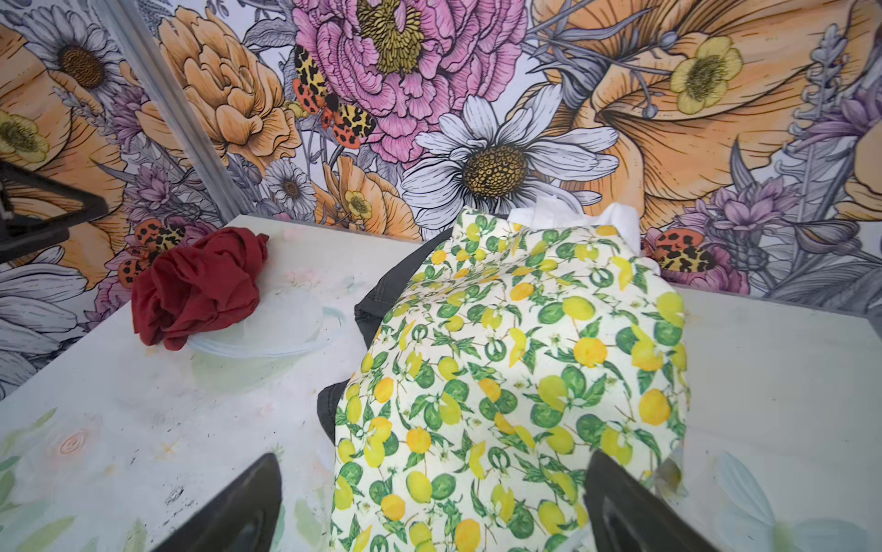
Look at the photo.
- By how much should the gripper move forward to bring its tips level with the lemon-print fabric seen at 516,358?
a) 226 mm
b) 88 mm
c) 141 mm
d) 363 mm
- c
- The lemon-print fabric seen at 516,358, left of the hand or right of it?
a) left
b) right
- b
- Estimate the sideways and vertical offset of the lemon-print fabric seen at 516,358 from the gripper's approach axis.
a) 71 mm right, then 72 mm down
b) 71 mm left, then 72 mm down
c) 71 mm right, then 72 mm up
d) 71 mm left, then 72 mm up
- a
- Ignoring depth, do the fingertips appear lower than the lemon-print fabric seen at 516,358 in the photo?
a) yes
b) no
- a
